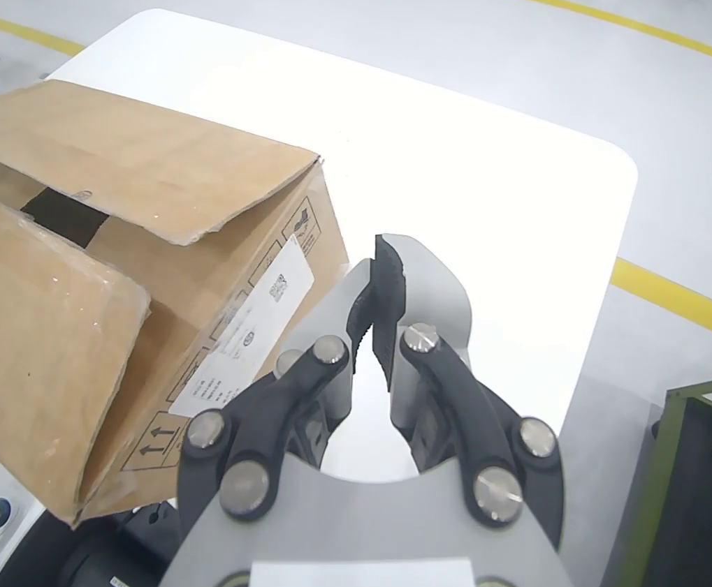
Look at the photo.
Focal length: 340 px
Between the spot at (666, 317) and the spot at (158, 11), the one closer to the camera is the spot at (158, 11).
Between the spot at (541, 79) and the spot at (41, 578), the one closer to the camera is the spot at (41, 578).
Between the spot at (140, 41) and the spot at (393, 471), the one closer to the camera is the spot at (393, 471).
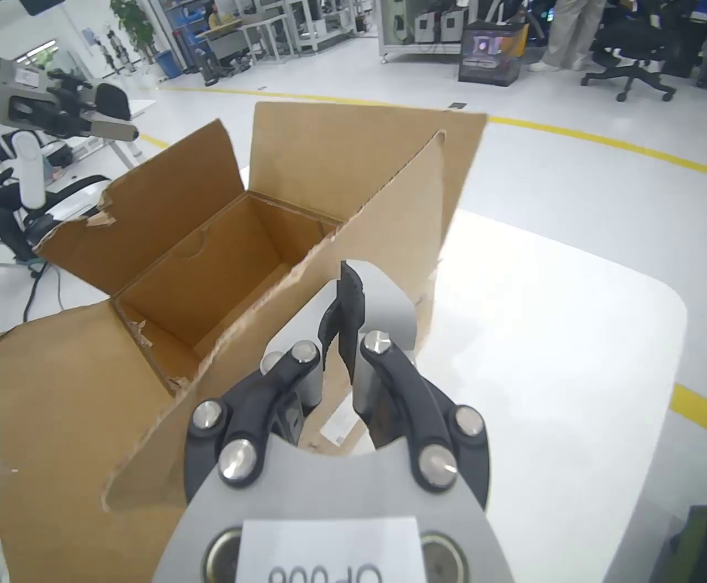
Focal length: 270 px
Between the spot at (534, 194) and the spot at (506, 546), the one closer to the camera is the spot at (506, 546).
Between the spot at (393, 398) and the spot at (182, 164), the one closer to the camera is the spot at (393, 398).
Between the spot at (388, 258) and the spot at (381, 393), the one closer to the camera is the spot at (381, 393).
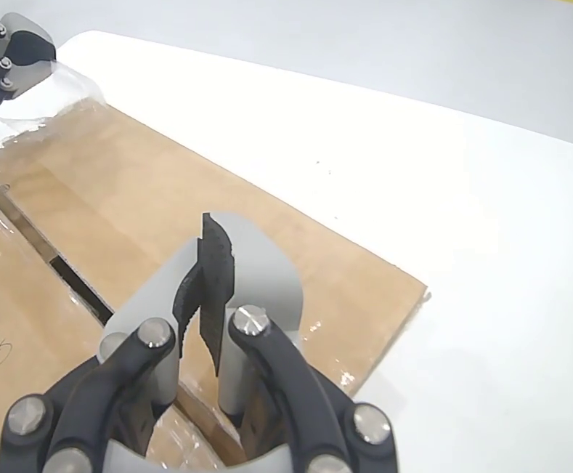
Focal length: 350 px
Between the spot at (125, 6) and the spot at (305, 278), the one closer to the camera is the spot at (305, 278).
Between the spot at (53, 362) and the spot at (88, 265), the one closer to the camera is the spot at (53, 362).
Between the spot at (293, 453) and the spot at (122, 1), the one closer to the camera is the spot at (293, 453).
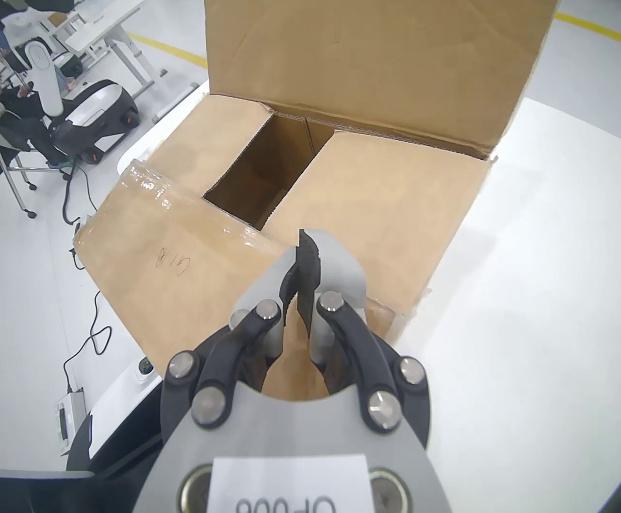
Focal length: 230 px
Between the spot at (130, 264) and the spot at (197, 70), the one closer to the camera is the spot at (130, 264).
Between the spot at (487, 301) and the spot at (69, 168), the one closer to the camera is the spot at (487, 301).
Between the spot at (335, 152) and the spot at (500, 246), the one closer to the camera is the spot at (335, 152).
